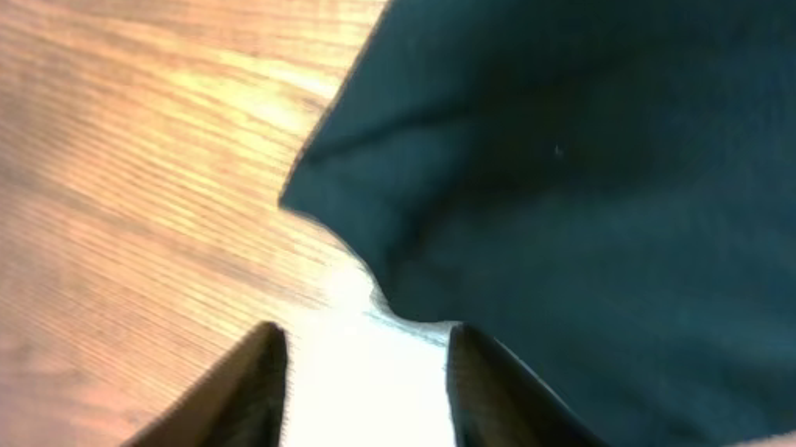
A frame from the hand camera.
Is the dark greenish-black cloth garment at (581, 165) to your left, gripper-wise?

No

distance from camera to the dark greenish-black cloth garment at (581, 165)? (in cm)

13.4 cm

